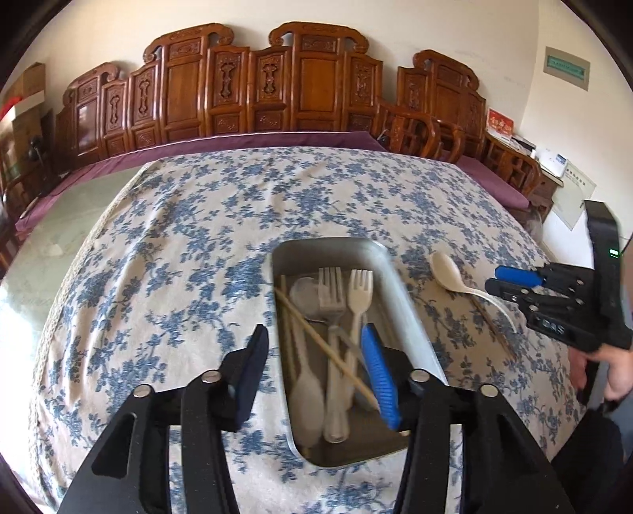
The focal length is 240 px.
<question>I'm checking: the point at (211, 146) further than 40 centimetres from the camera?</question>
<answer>Yes</answer>
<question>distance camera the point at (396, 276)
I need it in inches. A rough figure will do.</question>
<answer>Approximately 9 inches</answer>
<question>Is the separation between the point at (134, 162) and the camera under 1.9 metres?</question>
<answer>Yes</answer>
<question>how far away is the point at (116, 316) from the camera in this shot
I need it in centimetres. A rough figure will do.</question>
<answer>Approximately 22 centimetres</answer>
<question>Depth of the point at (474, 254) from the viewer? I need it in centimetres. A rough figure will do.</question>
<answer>Approximately 36 centimetres</answer>
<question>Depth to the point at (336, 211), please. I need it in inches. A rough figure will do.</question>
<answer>Approximately 15 inches</answer>
